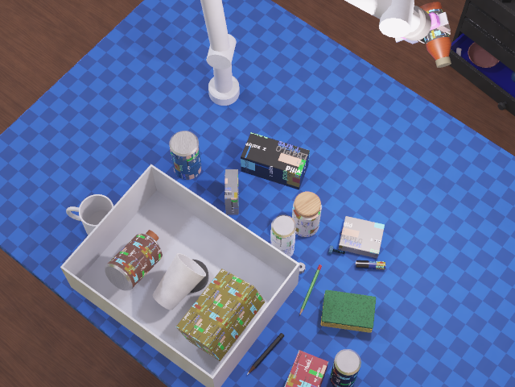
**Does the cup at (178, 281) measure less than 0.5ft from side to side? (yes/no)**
yes

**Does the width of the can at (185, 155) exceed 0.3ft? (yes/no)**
no

